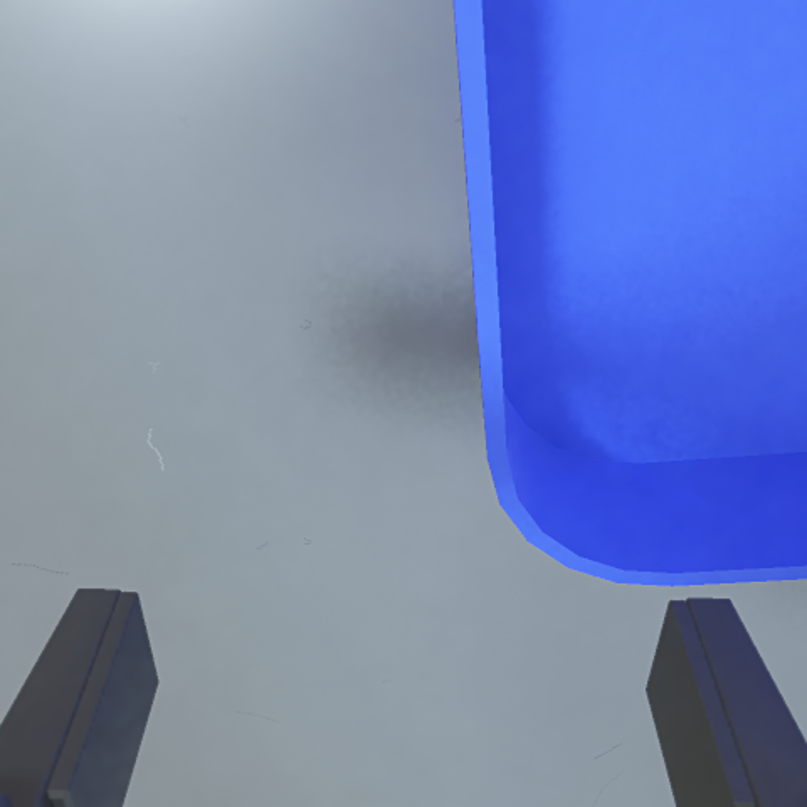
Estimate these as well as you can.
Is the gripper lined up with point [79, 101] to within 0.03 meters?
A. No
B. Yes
A
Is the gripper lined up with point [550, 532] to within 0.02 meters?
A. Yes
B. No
B
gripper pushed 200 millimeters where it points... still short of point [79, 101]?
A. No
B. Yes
A
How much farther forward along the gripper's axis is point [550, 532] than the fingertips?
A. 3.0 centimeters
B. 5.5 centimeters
B
